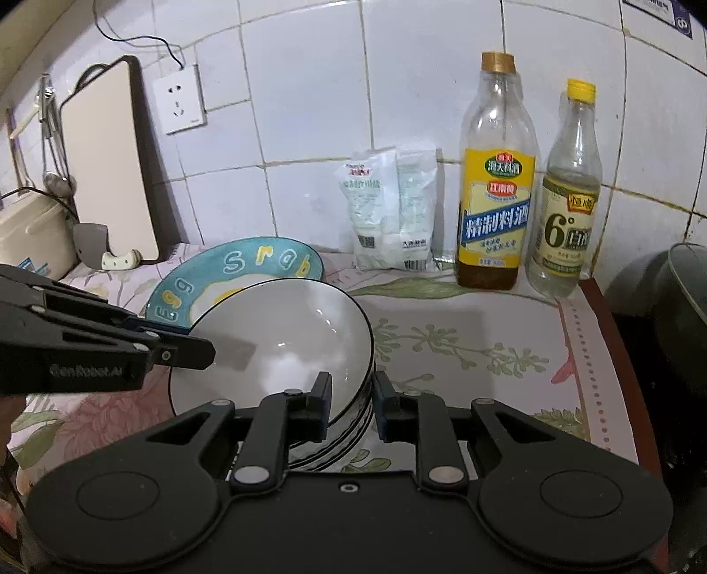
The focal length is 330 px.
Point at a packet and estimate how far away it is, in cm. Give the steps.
Pixel: (389, 188)
Edge pixels: (348, 209), (435, 209)
Size in the image = 435 − 348 = 87 px
True size ≈ 9.9 cm
Distance from the camera = focal length × true size / size in the image = 330 × 9.9 / 87 = 37.6 cm
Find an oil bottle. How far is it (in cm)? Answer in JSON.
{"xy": [502, 144], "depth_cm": 26.3}
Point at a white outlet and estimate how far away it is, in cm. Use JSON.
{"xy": [177, 92], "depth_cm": 35.1}
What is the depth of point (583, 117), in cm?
22.7
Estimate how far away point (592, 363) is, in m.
0.256
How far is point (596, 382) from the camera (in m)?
0.239
